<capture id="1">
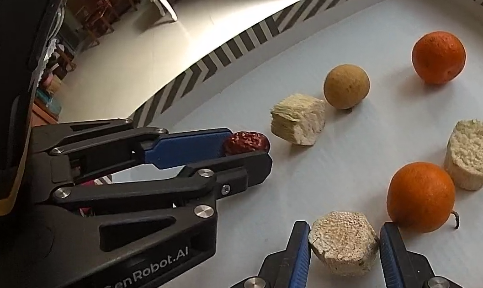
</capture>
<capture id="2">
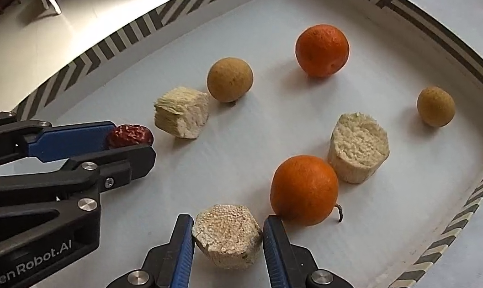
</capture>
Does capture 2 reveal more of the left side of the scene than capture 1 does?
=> no
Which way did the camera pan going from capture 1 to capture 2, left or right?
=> right
